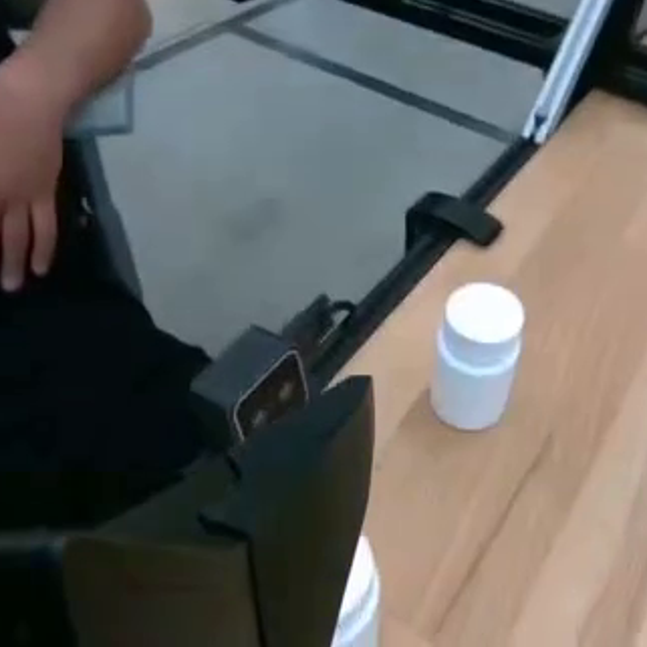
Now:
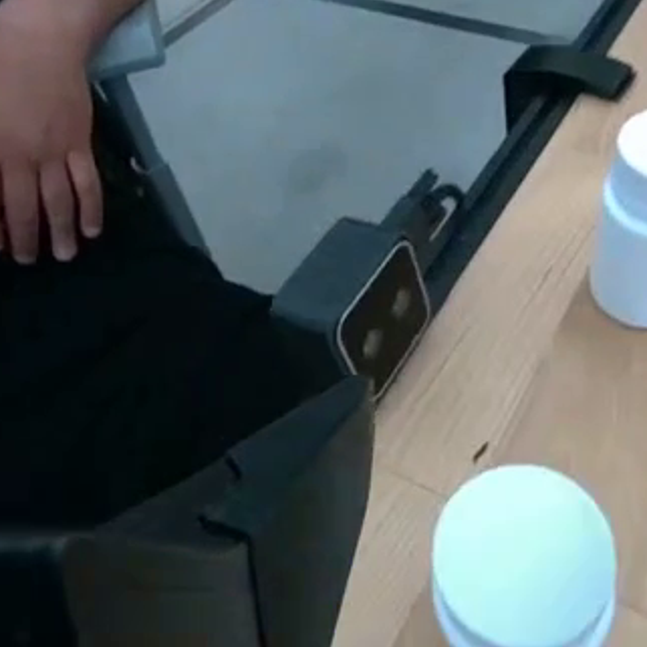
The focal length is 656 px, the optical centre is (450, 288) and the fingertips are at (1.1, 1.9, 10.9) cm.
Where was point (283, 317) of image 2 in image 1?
[197, 393]
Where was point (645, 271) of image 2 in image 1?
[463, 391]
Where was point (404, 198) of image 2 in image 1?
[301, 314]
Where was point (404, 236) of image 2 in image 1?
[294, 346]
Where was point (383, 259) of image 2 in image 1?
[275, 362]
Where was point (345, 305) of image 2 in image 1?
[242, 392]
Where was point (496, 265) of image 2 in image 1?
[367, 365]
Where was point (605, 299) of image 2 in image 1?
[437, 406]
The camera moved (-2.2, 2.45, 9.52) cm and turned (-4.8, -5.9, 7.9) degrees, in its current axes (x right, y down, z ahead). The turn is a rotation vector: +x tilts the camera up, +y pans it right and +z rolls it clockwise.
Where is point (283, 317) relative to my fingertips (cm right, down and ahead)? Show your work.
Same point in image 1: (197, 393)
Lens distortion: small
With the camera's turn undone = (197, 393) rotated by (4.8, 5.9, -7.9) degrees = (286, 363)
Disparity in y = 363 - 317 = 46 px
Pixels from centre = 363 - 288 = 75 px
Depth = (focal length · move down - pixels from centre · move ahead) / disparity = (656 · 2.45 - 75 · 9.52) / 46 = (1607.2 - 714) / 46 = 893.2 / 46 = 19.4 cm
Right of the camera = (x - centre x) · depth / focal length = (283 - 450) · 19.4 / 656 = -4.9 cm
Down from the camera = (y - centre y) · depth / focal length = (317 - 288) · 19.4 / 656 = 0.9 cm
From the fingertips = (right, down, depth) - fingertips = (-4.9, 0.9, 19.4) - (1.1, 1.9, 10.9) = (-6.0, -1.0, 8.5) cm
Between the fingers? no
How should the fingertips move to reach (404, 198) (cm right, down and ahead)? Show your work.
Same point in image 1: (301, 314)
Lens distortion: small
With the camera's turn undone = (301, 314) rotated by (4.8, 5.9, -7.9) degrees = (372, 274)
Disparity in y = 274 - 198 = 76 px
Pixels from centre = 274 - 288 = -14 px
Depth = (focal length · move down - pixels from centre · move ahead) / disparity = (656 · 2.45 - (-14) · 9.52) / 76 = (1607.2 - (-133.28)) / 76 = 1740.48 / 76 = 22.9 cm
Right of the camera = (x - centre x) · depth / focal length = (404 - 450) · 22.9 / 656 = -1.6 cm
Down from the camera = (y - centre y) · depth / focal length = (198 - 288) · 22.9 / 656 = -3.1 cm
From the fingertips = (right, down, depth) - fingertips = (-1.6, -3.1, 22.9) - (1.1, 1.9, 10.9) = (-2.7, -5.0, 12.0) cm
Between the fingers? no
